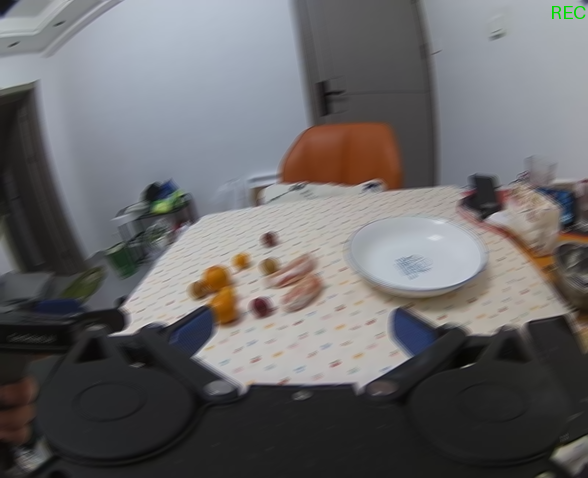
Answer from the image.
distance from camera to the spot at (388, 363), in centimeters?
As far as I can tell, the spot at (388, 363) is 25.0 cm from the camera.
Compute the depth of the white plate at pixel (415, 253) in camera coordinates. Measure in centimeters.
The distance from the camera to the white plate at pixel (415, 253) is 40.5 cm.
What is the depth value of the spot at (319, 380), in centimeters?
From the lens, the spot at (319, 380) is about 24.8 cm away.
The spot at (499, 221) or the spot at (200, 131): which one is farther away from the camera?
Between the spot at (499, 221) and the spot at (200, 131), the greater distance from the camera belongs to the spot at (200, 131).
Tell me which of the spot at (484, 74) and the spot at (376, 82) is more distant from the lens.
Given the spot at (484, 74) and the spot at (376, 82), the farther one from the lens is the spot at (376, 82).
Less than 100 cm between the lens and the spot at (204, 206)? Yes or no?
no
